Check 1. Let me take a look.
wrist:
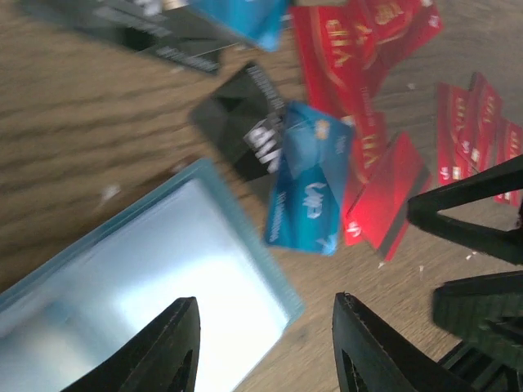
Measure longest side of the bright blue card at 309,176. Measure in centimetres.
8.5
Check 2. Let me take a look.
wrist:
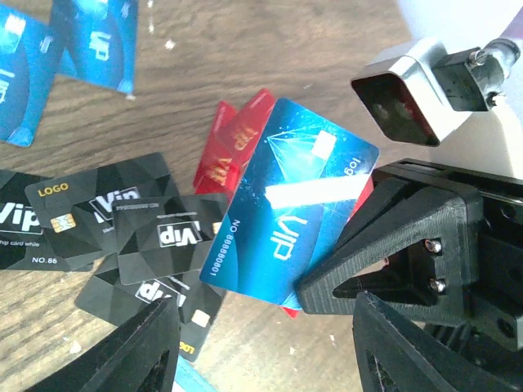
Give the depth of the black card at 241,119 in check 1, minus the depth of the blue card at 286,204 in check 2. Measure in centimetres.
3.4
